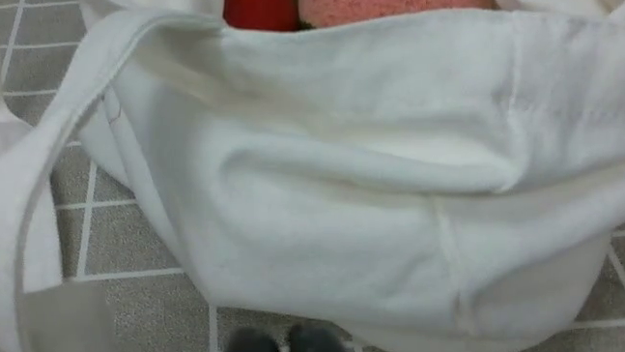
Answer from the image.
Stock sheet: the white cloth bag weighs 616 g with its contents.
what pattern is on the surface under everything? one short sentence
It has a grid of pale lines on a speckled grey background.
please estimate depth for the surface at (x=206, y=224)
9 inches.
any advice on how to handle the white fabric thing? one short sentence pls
Grip it by the strap or top edge and lift slowly so the contents don't spill.
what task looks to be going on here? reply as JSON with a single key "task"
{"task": "packing or unpacking a cloth bag"}
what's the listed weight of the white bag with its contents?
616 g
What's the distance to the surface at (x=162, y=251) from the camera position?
13 inches.
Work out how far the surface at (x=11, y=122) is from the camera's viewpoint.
14 inches.
